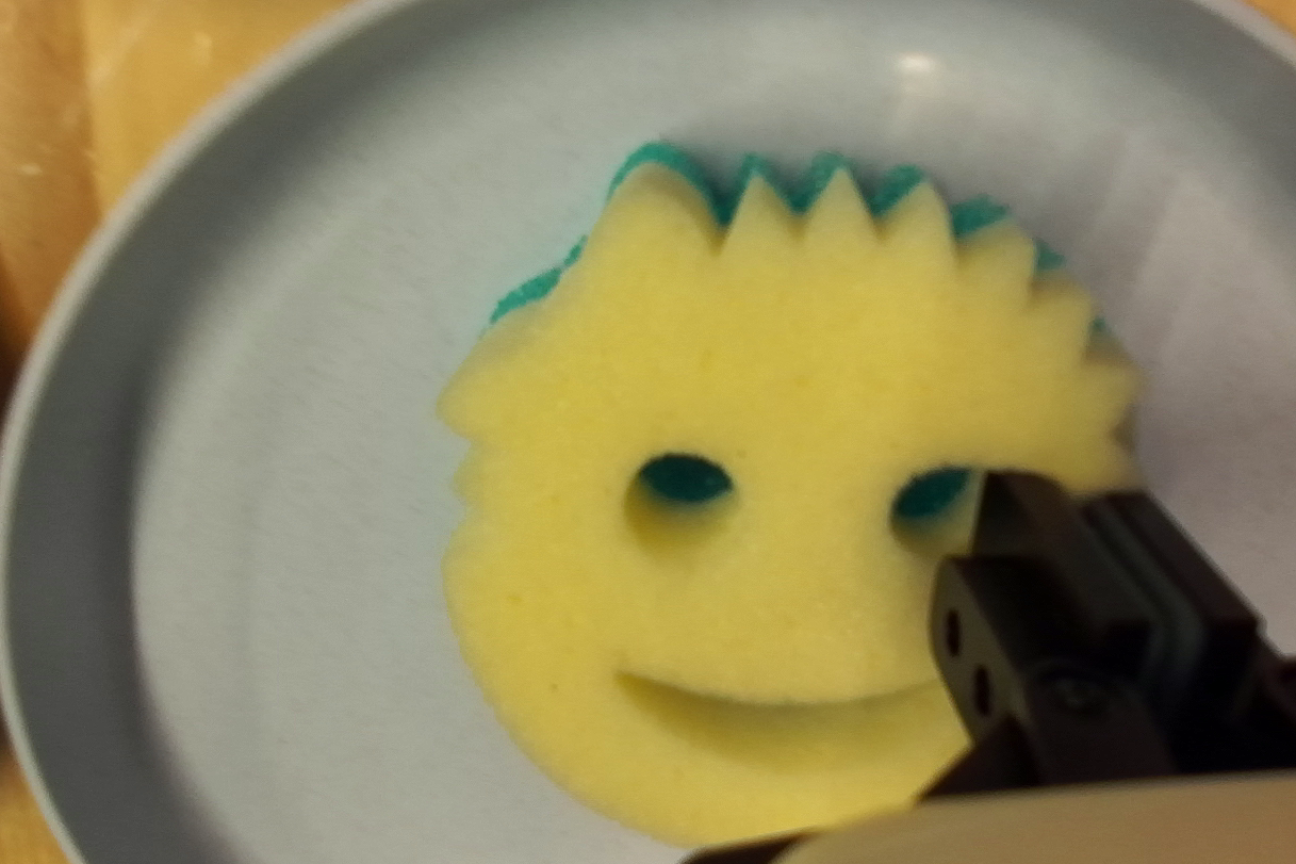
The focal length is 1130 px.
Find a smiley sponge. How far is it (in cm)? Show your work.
Location: (738, 397)
Edges: (565, 788), (940, 197)
Apparent span = √((940 - 565)² + (788 - 197)²) = 700 px
Real span ≈ 9.5 cm
Depth = focal length · real span / apparent span = 1130 · 9.5 / 700 = 15.3 cm
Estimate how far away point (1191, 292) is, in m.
0.178
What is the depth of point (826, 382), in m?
0.142
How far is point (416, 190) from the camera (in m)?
0.166
